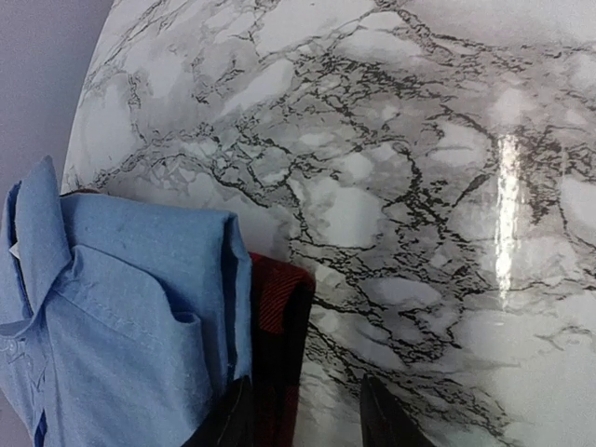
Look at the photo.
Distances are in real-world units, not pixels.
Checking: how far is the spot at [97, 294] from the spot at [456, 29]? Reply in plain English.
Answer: It's about 16 centimetres.
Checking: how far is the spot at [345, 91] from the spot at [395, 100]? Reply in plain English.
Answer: It's about 2 centimetres.
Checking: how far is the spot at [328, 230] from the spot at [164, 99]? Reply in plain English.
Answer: It's about 13 centimetres.
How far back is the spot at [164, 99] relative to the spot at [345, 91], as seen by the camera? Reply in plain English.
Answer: 5 centimetres behind.
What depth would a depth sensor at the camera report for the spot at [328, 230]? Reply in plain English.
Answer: 11 centimetres or so.
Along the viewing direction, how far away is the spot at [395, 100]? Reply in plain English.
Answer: The depth is 10 centimetres.
